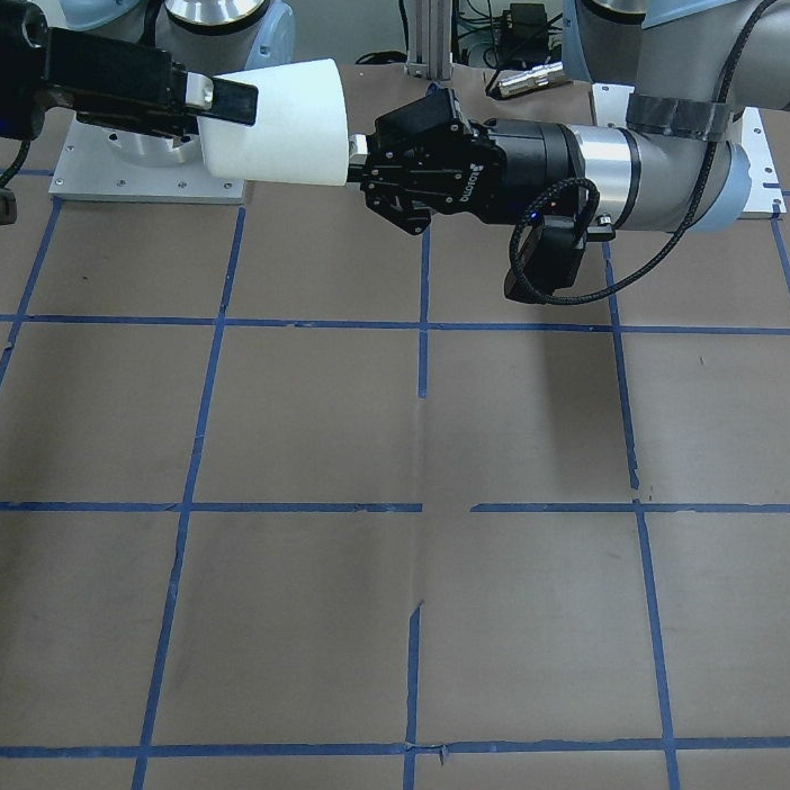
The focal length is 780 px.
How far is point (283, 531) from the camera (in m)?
0.831
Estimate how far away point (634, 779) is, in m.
0.728
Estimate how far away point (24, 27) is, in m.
0.414
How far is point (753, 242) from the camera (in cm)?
106.0
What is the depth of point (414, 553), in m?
0.828
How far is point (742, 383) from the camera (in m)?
0.947
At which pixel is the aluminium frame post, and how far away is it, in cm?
(430, 2), 109.2 cm
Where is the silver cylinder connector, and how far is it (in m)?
(542, 75), 1.180 m
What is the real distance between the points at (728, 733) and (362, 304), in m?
0.627
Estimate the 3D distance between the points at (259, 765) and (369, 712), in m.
0.107
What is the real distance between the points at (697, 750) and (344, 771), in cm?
33.1
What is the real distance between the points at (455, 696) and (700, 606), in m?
0.268
